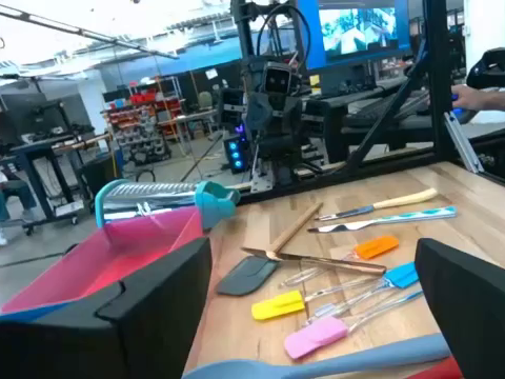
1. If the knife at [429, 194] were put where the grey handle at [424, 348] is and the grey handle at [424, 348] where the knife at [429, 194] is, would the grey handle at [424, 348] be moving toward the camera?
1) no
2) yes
1) no
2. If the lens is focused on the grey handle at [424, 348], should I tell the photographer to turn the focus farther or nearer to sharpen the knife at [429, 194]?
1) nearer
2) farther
2) farther
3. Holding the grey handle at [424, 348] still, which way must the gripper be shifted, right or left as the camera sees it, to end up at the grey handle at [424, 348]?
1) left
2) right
2) right
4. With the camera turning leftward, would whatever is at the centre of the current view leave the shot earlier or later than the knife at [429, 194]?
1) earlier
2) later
2) later
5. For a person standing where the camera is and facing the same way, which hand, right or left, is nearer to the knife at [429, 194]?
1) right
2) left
1) right
